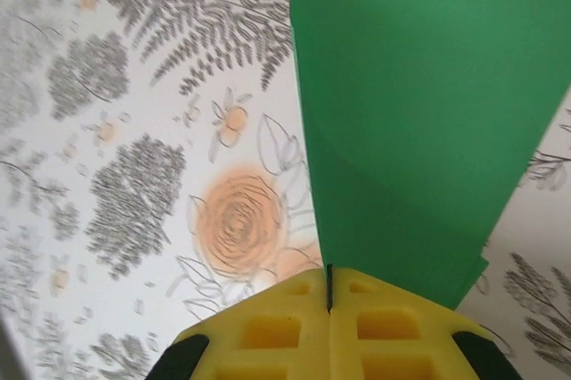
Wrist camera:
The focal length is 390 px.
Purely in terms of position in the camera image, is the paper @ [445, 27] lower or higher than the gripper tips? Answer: higher
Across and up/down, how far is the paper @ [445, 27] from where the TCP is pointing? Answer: right 4.0cm / up 5.0cm
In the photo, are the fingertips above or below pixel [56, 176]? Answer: below
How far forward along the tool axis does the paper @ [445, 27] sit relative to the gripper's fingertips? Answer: 6.6cm
